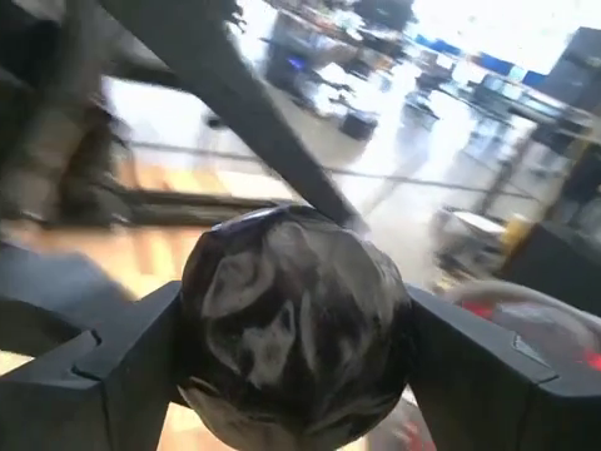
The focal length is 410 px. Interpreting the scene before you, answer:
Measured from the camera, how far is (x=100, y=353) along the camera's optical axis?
0.062m

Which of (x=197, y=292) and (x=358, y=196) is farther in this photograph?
(x=358, y=196)

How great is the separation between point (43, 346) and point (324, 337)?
0.240 feet

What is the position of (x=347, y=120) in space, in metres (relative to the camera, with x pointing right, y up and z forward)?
(0.498, 1.139, 4.516)

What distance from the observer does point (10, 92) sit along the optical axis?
94 millimetres

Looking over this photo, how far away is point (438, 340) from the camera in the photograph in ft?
0.279

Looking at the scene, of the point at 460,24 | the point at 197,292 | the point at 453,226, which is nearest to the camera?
the point at 197,292

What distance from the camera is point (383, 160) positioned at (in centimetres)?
414.2

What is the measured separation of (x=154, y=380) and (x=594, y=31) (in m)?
3.063

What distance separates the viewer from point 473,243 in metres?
3.004

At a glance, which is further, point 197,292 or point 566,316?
point 566,316

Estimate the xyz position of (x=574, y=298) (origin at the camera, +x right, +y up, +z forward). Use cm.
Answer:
(136.3, -36.8, 217.3)

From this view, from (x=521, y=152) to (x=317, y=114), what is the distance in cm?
227.1

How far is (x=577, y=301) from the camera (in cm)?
216.5

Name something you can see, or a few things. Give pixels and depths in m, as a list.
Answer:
- dark purple fruit [294, 321]: 0.082 m

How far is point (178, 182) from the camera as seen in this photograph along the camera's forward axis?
0.700 meters

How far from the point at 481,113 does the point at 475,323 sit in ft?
16.814

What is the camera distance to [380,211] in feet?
10.224
